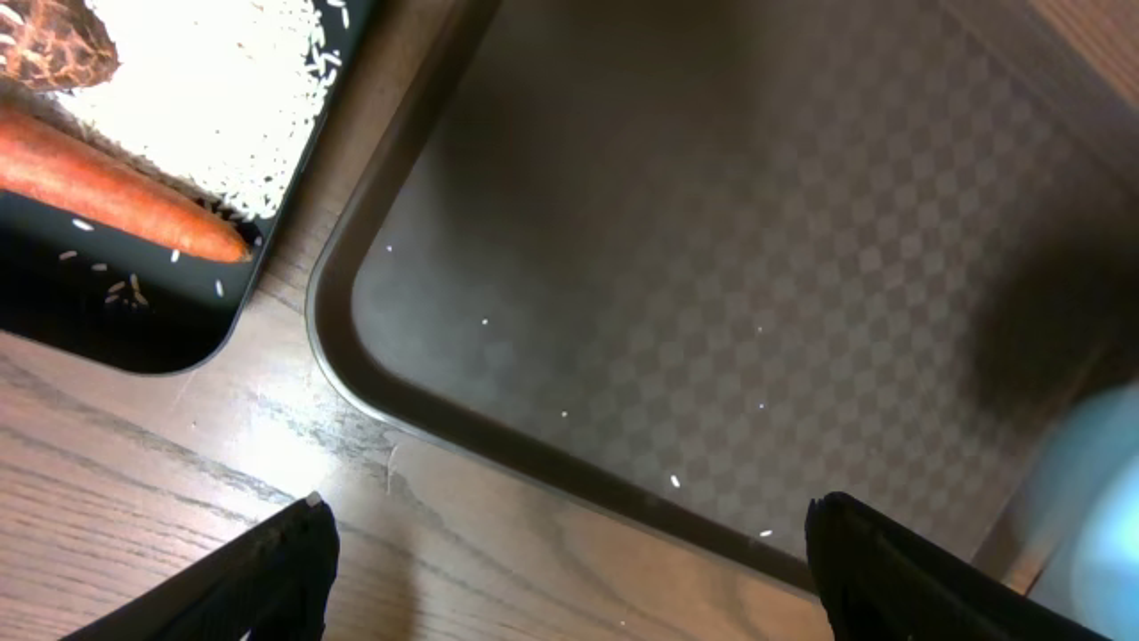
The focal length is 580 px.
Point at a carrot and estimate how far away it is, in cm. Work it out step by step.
Pixel: (57, 171)
Opposite edges: (106, 225), (130, 169)
Apparent size = √((130 - 106)² + (225 - 169)²) = 61 px
Physical size ≈ 2.1 cm
Distance from the camera = focal length · physical size / apparent size = 580 · 2.1 / 61 = 20.0 cm
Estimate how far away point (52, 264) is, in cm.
20.6
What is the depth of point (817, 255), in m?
0.280
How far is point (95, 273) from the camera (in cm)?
20.9
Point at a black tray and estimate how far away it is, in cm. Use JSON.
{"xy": [161, 339], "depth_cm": 21.1}
